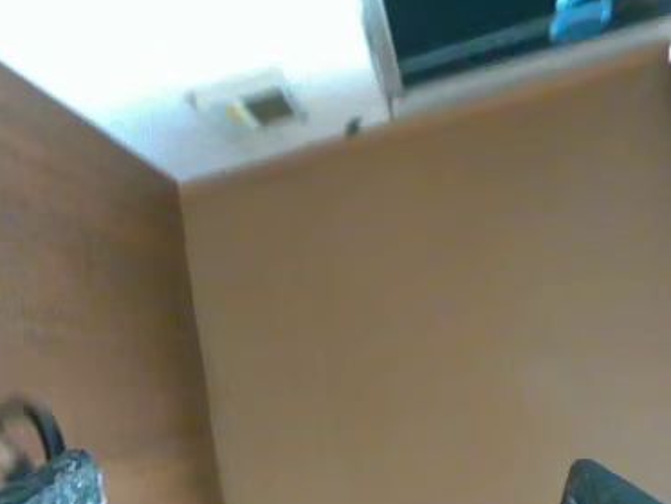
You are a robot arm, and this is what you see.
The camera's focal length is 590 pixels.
depth of the point near (x=522, y=6)
Report lengths in cm.
That's 78.4 centimetres.
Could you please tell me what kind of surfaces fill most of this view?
Most of the view is filled by plain, flat brown surfaces that look like panels or walls meeting at a corner.
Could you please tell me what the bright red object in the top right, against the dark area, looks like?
The object there is actually blue rather than red, and it looks like a blurry, rounded shape cut off by the top of the photo.
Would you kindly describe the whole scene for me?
This is a blurry, tilted view dominated by two brown surfaces that meet at a corner. Above them is a bright white area with a small pale, boxy object on it, next to a dark area with something blue at the top right. Parts of dark objects also show at the bottom corners, with a curved black shape and a mottled grey-blue piece on the left.
what depth is the spot at (x=585, y=392) at
Report lengths in cm.
Estimated at 78.0 centimetres.
How far are the spot at (x=257, y=450) and the point near (x=522, y=6) from each other? Report lengths in cm.
73.0 centimetres
